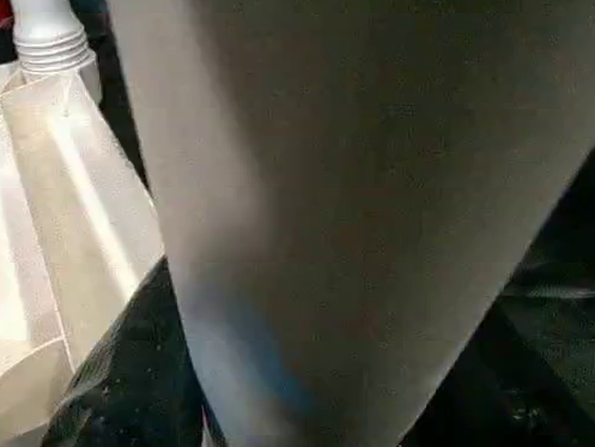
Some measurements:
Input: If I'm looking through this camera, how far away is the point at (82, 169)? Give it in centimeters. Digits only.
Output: 30.7
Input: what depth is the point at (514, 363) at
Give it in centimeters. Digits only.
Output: 7.1
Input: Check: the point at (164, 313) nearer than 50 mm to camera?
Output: no
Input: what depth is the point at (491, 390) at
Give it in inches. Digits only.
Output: 2.7
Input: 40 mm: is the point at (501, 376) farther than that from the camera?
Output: yes
